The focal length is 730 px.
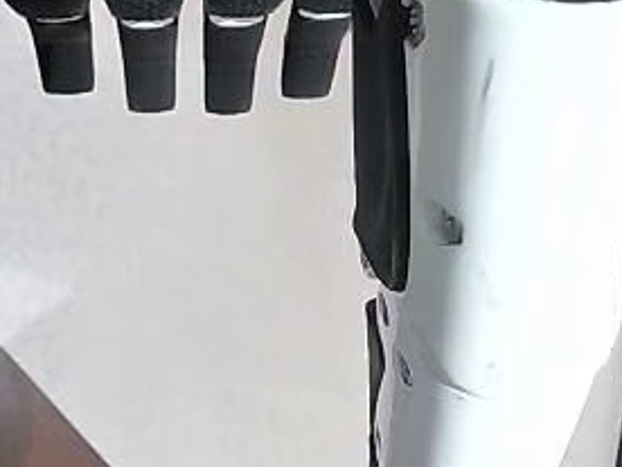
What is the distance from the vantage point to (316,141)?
96.1cm

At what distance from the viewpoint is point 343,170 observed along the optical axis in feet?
3.30

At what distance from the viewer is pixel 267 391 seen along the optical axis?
93.4cm

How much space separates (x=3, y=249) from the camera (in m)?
0.63

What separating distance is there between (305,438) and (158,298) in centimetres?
32.5

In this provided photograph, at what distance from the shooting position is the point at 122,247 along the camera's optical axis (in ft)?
2.42

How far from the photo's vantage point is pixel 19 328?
65.7 centimetres

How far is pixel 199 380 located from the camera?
0.84 m

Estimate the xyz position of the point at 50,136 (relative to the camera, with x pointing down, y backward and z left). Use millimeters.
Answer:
(-90, -657, 245)

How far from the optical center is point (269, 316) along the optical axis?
3.026 feet

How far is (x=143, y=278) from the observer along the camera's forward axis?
0.76 m

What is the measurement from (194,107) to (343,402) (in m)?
0.48

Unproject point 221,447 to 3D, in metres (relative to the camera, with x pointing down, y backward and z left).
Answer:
(0.249, -0.883, 0.107)

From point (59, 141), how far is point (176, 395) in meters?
0.32

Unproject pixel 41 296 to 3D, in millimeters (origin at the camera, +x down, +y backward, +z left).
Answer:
(60, -671, 254)
